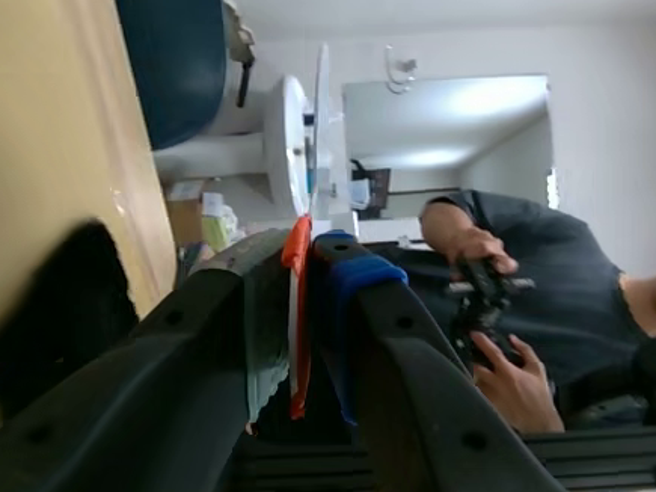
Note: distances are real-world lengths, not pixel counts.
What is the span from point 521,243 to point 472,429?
1.05 m

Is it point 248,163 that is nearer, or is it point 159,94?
point 159,94

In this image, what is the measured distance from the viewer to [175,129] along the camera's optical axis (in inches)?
23.22

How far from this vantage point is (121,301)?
0.634 feet

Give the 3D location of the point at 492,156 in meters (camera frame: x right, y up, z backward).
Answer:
(0.835, 0.456, -2.949)

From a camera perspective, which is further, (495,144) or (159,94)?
(495,144)

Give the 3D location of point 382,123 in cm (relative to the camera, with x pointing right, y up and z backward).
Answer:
(26.0, 58.5, -279.5)

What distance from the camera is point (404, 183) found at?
295.1cm

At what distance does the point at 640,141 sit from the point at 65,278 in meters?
2.82

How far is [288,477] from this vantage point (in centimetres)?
79.3

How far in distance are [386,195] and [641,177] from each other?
117.5cm

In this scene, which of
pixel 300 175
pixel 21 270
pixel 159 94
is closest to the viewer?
pixel 21 270

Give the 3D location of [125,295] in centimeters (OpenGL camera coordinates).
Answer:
(-6.6, -1.6, -19.6)

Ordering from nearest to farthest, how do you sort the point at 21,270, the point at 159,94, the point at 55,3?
1. the point at 21,270
2. the point at 55,3
3. the point at 159,94

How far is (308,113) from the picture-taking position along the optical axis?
251.1 centimetres

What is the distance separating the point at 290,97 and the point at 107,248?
217.8 cm

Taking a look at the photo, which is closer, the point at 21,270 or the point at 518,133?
the point at 21,270

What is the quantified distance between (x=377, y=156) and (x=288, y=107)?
0.82 meters

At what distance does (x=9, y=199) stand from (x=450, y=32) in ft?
8.82

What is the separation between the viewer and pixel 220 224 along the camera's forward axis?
7.123 ft

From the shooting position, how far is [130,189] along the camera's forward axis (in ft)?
1.67

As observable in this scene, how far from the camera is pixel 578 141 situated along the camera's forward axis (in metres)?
2.56

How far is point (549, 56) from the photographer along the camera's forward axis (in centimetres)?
256.1
